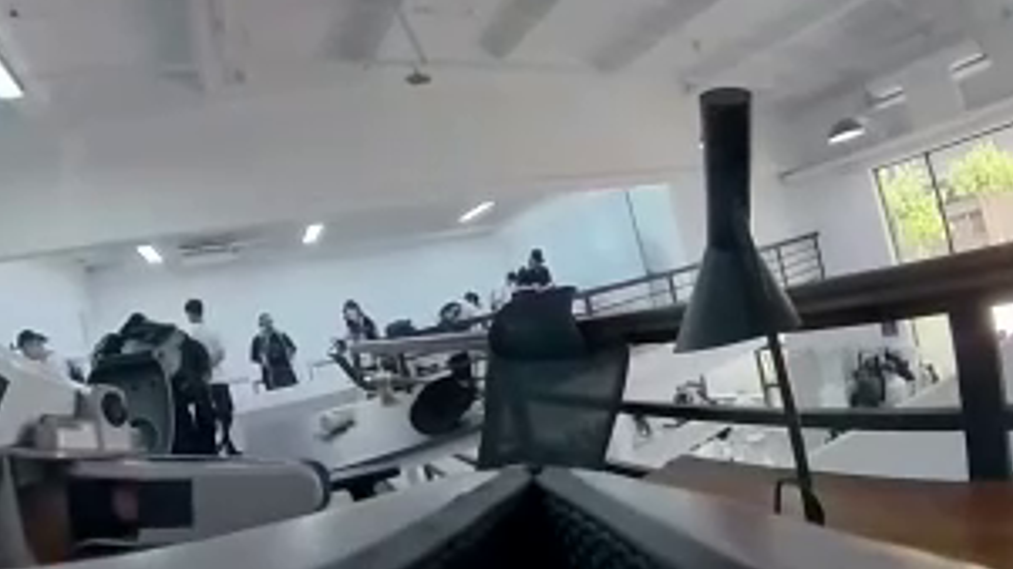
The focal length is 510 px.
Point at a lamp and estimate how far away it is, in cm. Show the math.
Location: (738, 267)
Endpoints: (684, 316), (791, 303)
Size in pixels = √((791 − 684)² + (316 − 303)²) = 108 px
Actual size ≈ 11.0 cm
Depth = focal length × actual size / size in pixels = 510 × 11.0 / 108 = 51.9 cm
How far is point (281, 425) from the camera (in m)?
2.091
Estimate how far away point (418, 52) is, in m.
4.747
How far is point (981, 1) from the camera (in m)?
4.597
